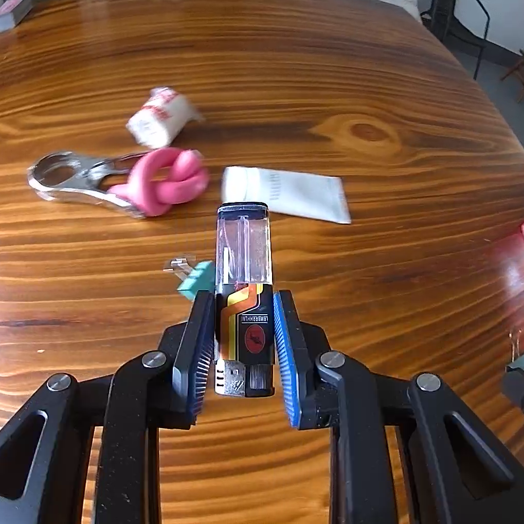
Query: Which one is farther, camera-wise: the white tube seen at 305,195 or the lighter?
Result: My answer is the white tube.
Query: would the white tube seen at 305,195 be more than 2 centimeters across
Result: Yes.
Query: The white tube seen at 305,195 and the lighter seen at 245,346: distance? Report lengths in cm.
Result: They're about 15.0 centimeters apart.
